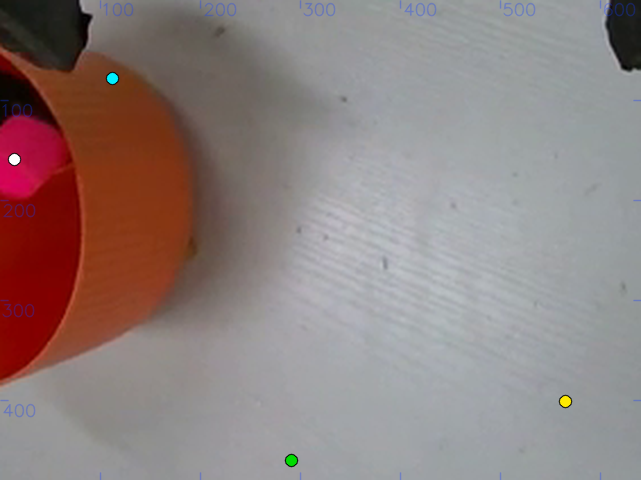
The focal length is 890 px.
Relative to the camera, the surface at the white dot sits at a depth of thirty-one centimetres.
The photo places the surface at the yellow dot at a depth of thirty-six centimetres.
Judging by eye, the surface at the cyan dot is thirty-eight centimetres from the camera.
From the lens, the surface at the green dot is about forty-two centimetres away.
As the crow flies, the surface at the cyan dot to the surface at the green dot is nineteen centimetres.
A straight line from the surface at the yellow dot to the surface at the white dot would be twenty-three centimetres long.
